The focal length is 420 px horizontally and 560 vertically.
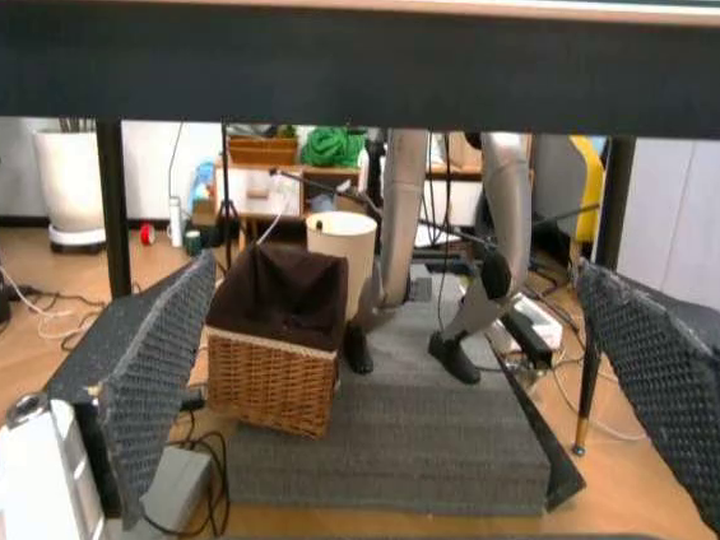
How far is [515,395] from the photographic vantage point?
1178 millimetres

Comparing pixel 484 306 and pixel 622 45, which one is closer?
pixel 622 45

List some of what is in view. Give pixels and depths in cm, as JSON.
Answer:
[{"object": "wicker basket", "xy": [280, 348], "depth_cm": 93.8}, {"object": "cream bin", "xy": [340, 246], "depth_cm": 133.1}]

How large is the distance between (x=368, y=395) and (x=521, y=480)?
410 mm

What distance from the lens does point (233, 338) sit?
36.52 inches

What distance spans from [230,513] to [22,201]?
2432 millimetres

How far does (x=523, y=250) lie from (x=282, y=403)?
0.66 m

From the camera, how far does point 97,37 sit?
7.01 inches

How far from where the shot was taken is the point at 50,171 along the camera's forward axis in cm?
202.6

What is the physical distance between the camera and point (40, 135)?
6.544ft

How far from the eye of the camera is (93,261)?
2123mm

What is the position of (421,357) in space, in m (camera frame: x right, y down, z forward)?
(0.196, 0.206, 1.315)

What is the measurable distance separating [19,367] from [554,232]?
241.5 centimetres

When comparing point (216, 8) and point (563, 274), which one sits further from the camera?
point (563, 274)

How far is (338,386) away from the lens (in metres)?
1.17

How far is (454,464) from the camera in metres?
0.96

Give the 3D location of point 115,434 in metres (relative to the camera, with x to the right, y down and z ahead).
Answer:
(-0.043, 0.022, 0.072)

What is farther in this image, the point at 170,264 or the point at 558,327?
the point at 170,264
